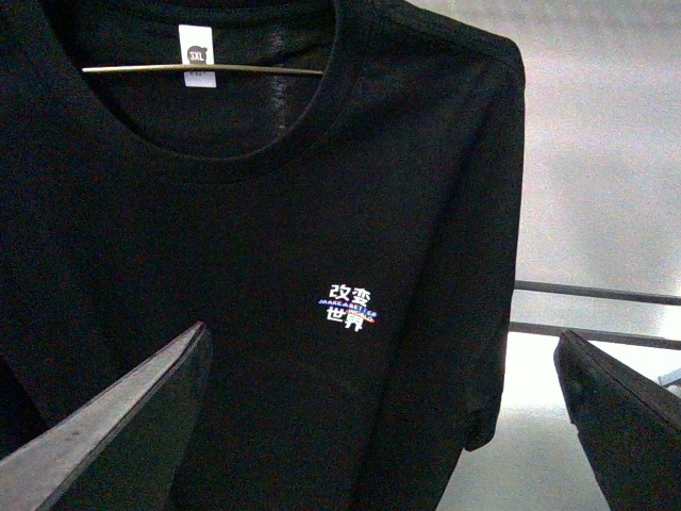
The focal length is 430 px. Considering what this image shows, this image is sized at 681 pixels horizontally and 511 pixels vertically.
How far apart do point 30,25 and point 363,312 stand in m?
0.260

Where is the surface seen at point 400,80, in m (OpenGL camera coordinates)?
(0.034, 0.102, -0.238)

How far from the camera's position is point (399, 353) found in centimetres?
35.7

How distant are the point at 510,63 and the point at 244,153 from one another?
162mm

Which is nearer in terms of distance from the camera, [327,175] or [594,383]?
[594,383]

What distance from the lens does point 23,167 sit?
0.247m

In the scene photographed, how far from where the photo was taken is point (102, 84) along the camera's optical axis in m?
0.243

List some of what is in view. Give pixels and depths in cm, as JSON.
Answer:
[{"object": "T-shirt", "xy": [267, 213], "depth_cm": 26.7}]

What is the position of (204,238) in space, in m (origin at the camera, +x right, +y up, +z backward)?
(-0.087, 0.014, -0.273)

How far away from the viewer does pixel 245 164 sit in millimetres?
244

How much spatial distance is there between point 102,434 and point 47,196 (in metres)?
0.250

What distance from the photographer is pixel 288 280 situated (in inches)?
11.80

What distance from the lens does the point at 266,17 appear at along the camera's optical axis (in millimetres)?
231

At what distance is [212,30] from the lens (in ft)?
0.764

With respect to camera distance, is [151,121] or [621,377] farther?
[151,121]

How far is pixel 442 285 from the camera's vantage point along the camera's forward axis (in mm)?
317

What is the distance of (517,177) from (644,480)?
0.734ft
